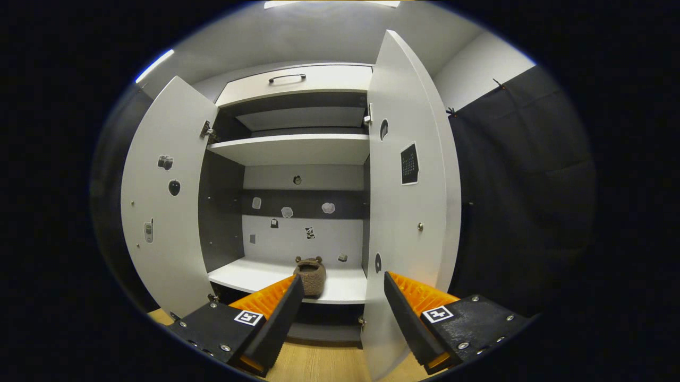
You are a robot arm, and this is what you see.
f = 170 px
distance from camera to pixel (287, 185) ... 66.2 cm.
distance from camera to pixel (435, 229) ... 11.4 cm.
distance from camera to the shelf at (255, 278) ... 42.1 cm.
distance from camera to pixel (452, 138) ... 10.7 cm.
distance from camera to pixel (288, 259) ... 63.4 cm.
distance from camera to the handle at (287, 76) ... 39.3 cm.
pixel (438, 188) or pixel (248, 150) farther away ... Pixel (248, 150).
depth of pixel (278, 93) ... 39.8 cm.
